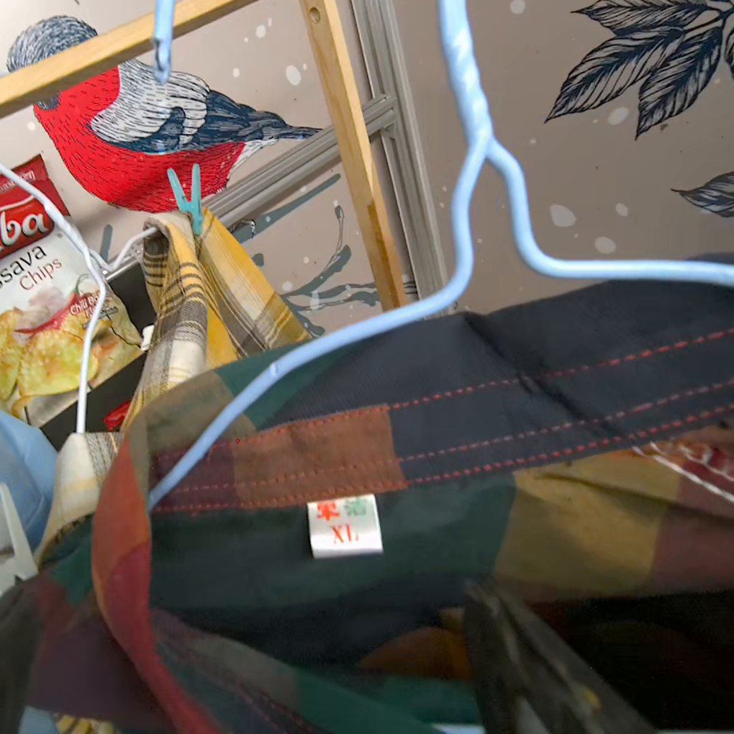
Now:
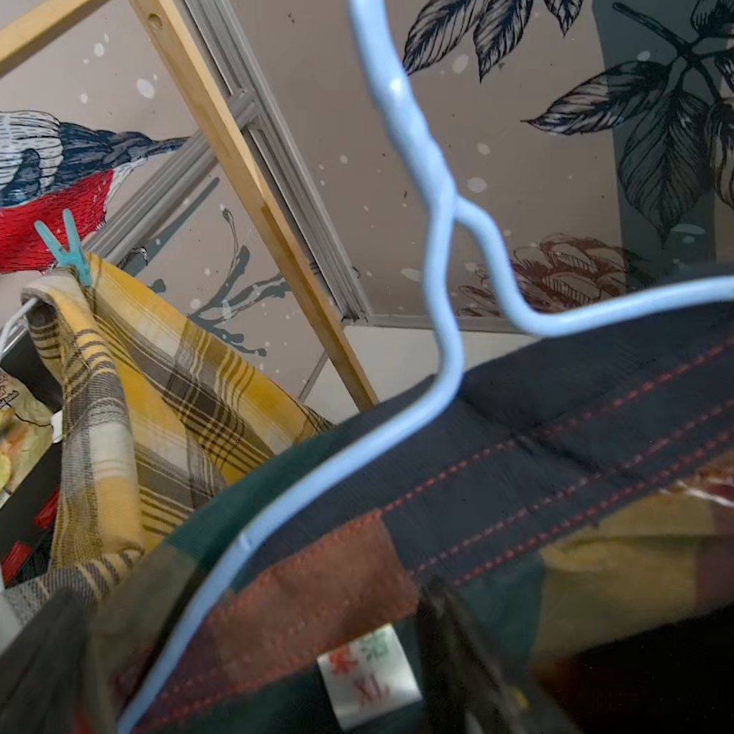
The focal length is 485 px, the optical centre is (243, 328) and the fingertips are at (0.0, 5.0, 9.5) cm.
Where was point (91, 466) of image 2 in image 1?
[168, 370]
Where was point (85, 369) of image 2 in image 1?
[181, 295]
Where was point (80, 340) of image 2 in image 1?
[183, 270]
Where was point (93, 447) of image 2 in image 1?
[173, 356]
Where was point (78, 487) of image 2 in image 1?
[154, 383]
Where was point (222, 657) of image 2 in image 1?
[234, 476]
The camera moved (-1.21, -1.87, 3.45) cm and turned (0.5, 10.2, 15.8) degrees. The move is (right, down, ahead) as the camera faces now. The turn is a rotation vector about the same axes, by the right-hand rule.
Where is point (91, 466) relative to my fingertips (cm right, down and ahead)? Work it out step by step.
Same point in image 1: (168, 370)
Lens distortion: small, but non-square pixels can throw off triangulation
Estimated depth ≈ 24.6 cm
Right of the camera ≈ -7.7 cm
Down from the camera ≈ 6.6 cm
Offset = (right, down, depth) - fingertips = (-7.7, 6.6, 24.6) - (0.0, 5.0, 9.5) = (-7.7, 1.6, 15.1) cm
Is that point where the fingertips would close? no
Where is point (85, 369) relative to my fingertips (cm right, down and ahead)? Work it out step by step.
Same point in image 1: (181, 295)
Lens distortion: small, but non-square pixels can throw off triangulation
Estimated depth ≈ 27.6 cm
Right of the camera ≈ -8.9 cm
Down from the camera ≈ 2.2 cm
Offset = (right, down, depth) - fingertips = (-8.9, 2.2, 27.6) - (0.0, 5.0, 9.5) = (-8.9, -2.8, 18.1) cm
Is that point where the fingertips would close? no
